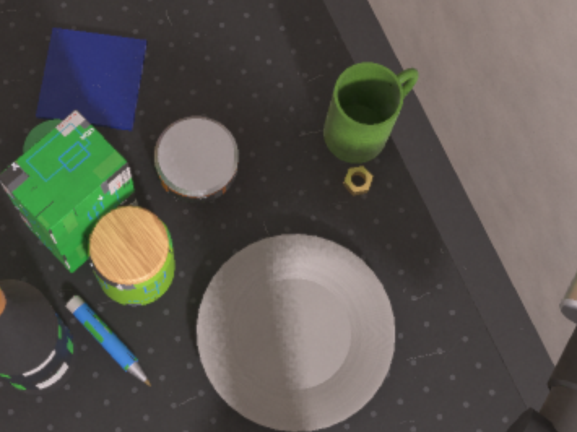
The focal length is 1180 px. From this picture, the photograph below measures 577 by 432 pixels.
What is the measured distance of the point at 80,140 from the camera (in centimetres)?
103.8

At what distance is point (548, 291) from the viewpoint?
1.918 metres

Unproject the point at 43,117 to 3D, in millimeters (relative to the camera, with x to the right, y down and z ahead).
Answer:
(-255, -102, 1219)

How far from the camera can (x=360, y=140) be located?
116.0cm

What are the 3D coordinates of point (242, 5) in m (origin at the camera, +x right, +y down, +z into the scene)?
(-0.049, -0.228, 1.270)

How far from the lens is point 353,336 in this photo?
1180mm

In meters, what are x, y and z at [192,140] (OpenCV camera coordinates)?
(-0.097, -0.077, 1.190)

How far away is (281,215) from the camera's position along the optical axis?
1.213 m

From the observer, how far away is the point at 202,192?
117.9 centimetres

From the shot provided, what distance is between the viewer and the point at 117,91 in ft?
4.030

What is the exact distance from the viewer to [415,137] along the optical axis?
212.9 centimetres

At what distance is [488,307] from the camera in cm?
205.7
